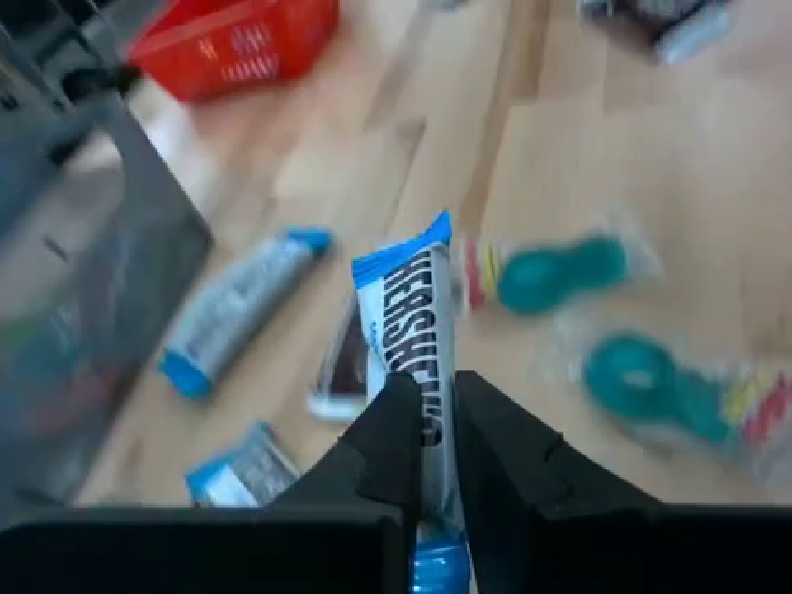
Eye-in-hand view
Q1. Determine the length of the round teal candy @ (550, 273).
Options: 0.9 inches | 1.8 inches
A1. 1.8 inches

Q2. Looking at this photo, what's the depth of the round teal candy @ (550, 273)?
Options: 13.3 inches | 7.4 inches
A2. 7.4 inches

